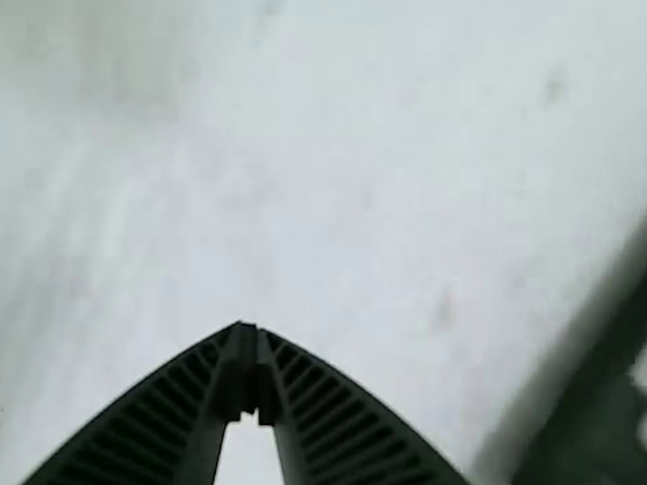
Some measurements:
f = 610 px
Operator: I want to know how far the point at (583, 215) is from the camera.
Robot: 18.4 centimeters
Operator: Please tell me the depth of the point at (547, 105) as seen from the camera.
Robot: 17.3 centimeters
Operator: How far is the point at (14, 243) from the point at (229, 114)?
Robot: 7.2 centimeters
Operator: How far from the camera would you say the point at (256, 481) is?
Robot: 20.3 centimeters
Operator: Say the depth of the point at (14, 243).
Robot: 17.2 centimeters
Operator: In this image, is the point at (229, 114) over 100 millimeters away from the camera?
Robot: Yes
